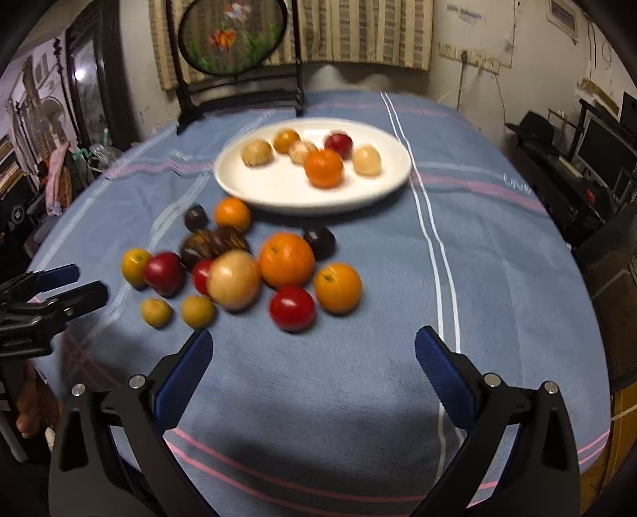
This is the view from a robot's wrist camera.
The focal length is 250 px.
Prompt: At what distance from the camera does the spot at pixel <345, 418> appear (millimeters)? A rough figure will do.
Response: 128 millimetres.

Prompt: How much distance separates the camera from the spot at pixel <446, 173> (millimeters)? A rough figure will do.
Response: 292 millimetres.

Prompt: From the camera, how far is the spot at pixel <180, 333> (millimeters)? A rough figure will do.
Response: 172 millimetres.

